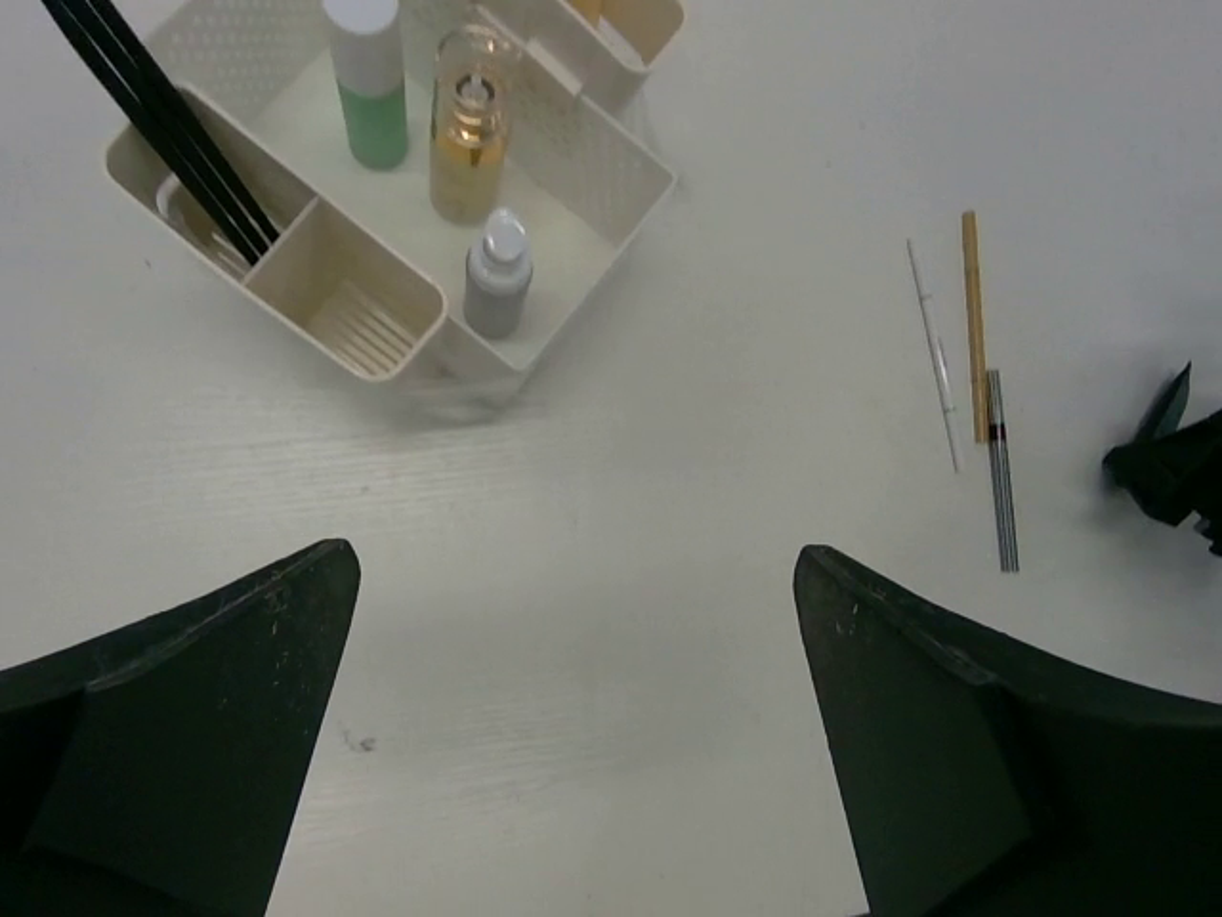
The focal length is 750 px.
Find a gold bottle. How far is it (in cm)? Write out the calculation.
Position in the image: (478, 58)
Opposite edges: (432, 120), (508, 127)
Size in the image = √((508 - 432)² + (127 - 120)²) = 76 px
Actual size ≈ 3.4 cm
Depth = focal length · actual size / size in the image = 750 · 3.4 / 76 = 33.6 cm
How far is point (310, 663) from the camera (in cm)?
12.7
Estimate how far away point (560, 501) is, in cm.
41.1
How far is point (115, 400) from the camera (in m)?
0.367
